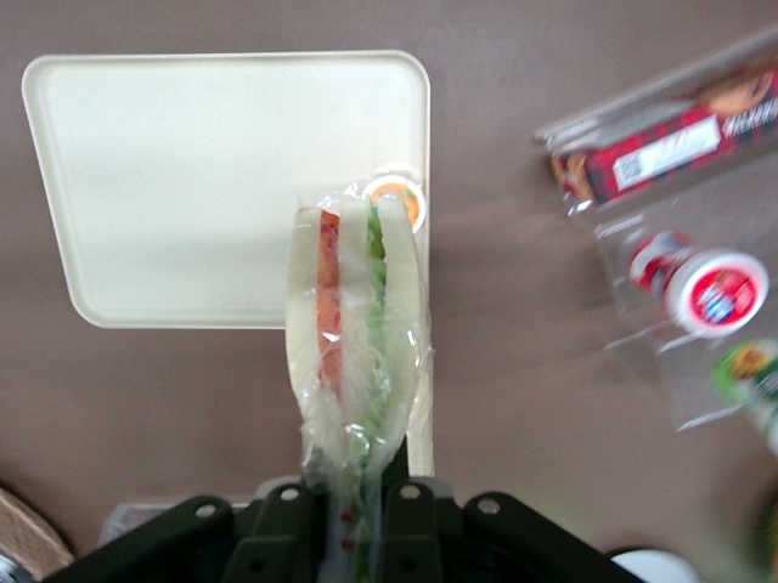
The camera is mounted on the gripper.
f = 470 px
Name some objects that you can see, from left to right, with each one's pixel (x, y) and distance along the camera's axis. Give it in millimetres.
white rectangular tray: [174, 185], 461 mm
white round object: [394, 185], 376 mm
white round object: [717, 290], 302 mm
red snack package: [737, 113], 323 mm

